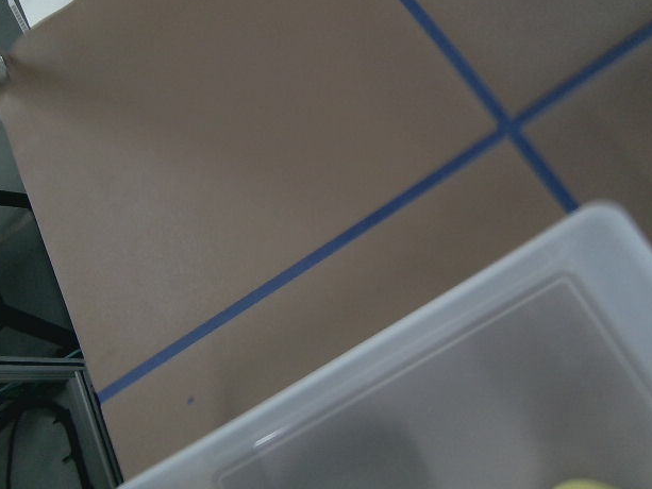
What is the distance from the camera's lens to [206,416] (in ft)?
1.287

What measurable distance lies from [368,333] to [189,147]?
0.238 m

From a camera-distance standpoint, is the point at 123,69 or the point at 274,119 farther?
the point at 123,69

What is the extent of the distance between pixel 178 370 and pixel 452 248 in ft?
0.795

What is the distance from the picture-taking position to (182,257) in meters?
0.431

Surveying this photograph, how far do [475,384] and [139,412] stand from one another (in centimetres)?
27.1

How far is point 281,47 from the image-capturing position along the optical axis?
0.452m

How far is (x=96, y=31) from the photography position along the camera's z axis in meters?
0.524

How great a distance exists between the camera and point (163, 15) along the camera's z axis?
502mm

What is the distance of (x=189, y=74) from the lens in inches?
18.71

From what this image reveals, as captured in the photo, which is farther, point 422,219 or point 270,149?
point 270,149

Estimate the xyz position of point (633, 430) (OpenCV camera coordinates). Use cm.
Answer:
(19.2, 11.6, 30.7)

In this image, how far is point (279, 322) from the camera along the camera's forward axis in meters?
0.393

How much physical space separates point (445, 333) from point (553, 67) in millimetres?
218

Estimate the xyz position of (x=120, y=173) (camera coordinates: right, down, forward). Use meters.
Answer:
(-0.196, -0.068, 0.473)

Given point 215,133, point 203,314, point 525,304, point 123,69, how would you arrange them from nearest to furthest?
point 525,304
point 203,314
point 215,133
point 123,69

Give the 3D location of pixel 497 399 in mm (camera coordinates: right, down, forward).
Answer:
(115, 104, 333)

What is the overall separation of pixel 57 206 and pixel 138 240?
0.106 m

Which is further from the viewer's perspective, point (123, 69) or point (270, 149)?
point (123, 69)

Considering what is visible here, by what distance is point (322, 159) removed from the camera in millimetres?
414

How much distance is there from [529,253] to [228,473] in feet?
0.900

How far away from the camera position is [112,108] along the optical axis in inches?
19.45

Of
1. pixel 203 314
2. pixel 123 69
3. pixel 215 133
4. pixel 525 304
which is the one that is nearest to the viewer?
pixel 525 304
